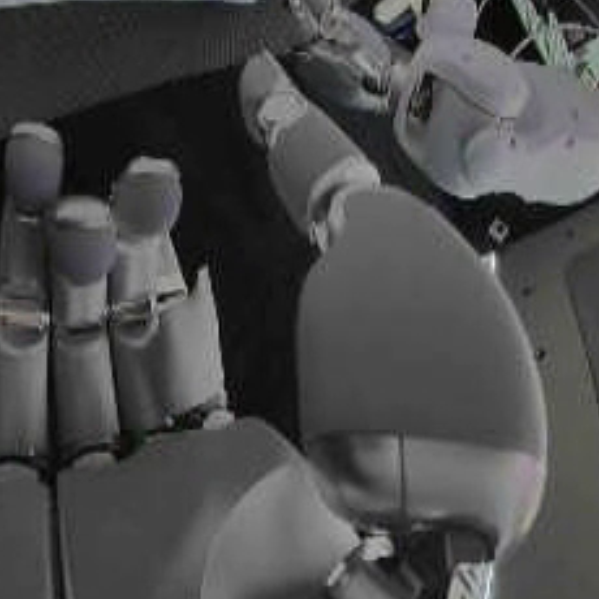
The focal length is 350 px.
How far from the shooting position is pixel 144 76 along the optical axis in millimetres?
317

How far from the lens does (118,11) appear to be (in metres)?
0.191

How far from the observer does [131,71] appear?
0.285 meters

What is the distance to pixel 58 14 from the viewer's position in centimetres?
14.8

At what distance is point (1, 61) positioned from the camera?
0.140 meters

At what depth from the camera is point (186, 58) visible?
0.352 m

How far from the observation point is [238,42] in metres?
0.421

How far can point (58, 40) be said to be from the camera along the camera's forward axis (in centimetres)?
16.7
